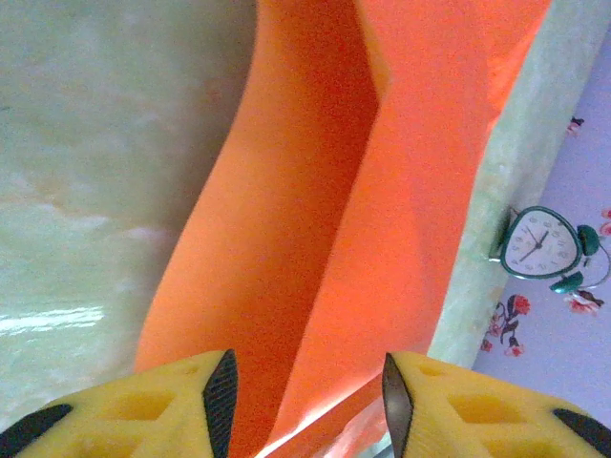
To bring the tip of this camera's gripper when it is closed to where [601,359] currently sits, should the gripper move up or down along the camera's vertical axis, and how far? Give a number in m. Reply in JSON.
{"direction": "down", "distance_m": 0.160}

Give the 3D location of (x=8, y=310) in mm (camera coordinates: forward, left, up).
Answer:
(119, 95, -26)

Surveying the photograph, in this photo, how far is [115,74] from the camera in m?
0.117

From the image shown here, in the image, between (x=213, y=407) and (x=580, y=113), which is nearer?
(x=213, y=407)

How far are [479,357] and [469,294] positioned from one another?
263mm

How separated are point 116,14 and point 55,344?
11.2 centimetres

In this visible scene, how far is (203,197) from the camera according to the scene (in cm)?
15.2

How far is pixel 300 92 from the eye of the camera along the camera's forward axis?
0.528 ft

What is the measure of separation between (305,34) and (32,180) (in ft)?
0.368

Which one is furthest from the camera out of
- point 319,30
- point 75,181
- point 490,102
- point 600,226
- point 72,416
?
point 600,226

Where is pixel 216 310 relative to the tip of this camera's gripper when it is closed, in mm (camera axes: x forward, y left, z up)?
(69, 40, -6)

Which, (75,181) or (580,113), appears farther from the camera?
(580,113)

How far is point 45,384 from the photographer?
0.439ft

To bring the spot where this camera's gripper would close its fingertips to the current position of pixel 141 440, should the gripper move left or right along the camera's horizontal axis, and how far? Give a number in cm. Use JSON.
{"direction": "left", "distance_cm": 2.6}

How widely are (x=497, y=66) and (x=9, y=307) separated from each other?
0.339 meters

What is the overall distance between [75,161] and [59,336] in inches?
2.47

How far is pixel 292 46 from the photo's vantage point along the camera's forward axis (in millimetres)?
153

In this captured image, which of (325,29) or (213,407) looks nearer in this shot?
(213,407)

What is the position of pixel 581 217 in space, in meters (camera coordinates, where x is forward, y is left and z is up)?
(0.558, -0.415, 0.018)

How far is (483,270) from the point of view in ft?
1.539

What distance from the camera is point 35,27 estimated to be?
0.331 feet

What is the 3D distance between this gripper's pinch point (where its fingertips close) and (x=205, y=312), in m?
0.081

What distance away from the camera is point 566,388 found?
0.567 metres

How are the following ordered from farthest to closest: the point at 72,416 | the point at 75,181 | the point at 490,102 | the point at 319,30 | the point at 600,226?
the point at 600,226 > the point at 490,102 > the point at 319,30 > the point at 75,181 > the point at 72,416

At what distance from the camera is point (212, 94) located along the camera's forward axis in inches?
5.60

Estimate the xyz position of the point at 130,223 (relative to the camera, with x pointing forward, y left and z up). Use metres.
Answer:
(0.137, 0.064, 0.002)

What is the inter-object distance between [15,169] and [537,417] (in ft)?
0.459
